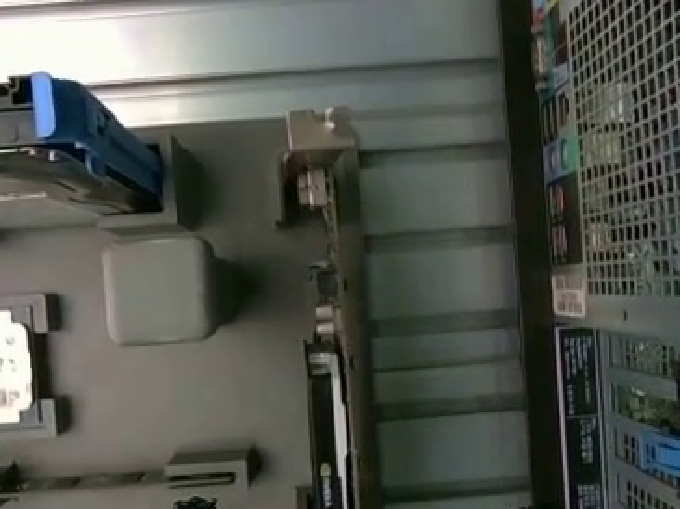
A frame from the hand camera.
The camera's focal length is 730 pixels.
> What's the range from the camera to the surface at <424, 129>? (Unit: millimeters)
About 348 millimeters from the camera.
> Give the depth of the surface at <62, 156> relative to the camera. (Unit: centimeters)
Its depth is about 20.0 centimeters.
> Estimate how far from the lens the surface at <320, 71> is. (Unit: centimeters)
Approximately 34.8 centimeters.
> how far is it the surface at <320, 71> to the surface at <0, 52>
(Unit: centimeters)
About 15.0 centimeters apart.
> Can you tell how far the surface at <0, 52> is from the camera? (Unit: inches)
Somewhere near 13.5 inches.
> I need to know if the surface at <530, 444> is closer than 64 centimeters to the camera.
Yes.
